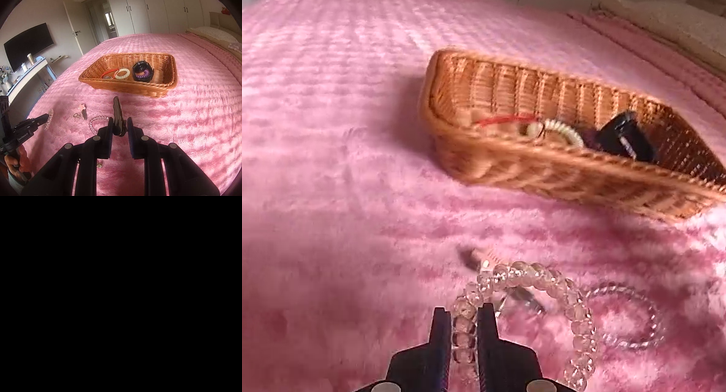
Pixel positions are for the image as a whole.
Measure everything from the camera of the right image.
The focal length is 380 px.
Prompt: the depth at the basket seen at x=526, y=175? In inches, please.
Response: 11.1 inches.

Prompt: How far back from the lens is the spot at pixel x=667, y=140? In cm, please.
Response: 39.7 centimeters.

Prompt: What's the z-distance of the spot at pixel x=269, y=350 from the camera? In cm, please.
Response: 14.9 centimeters.

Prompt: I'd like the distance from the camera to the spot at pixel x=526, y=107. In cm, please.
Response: 40.7 centimeters.

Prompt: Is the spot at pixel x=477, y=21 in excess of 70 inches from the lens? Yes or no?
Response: No.

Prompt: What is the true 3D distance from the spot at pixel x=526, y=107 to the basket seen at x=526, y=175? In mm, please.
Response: 149 millimeters.

